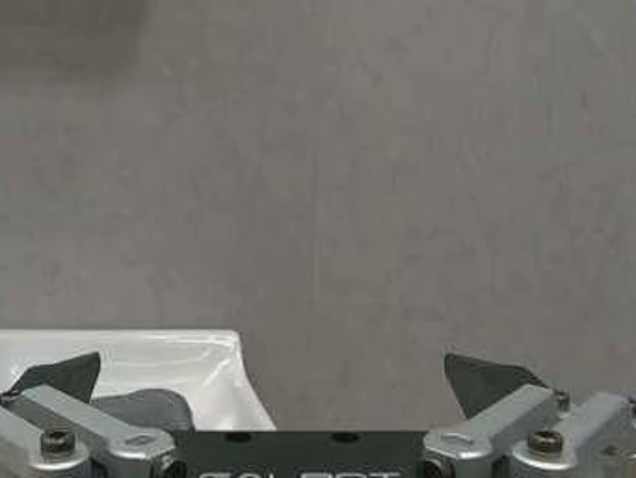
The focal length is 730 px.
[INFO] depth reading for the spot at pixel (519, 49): 791 millimeters.
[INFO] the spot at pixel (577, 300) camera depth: 849 millimeters.
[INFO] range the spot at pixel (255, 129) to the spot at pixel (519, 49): 301 millimeters.
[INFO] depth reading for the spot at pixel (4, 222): 658 millimeters.
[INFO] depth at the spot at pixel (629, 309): 870 millimeters.
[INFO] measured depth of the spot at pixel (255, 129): 719 millimeters.
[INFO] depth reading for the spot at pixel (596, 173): 837 millimeters.
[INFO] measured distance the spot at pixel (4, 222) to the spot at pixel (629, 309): 687 millimeters.
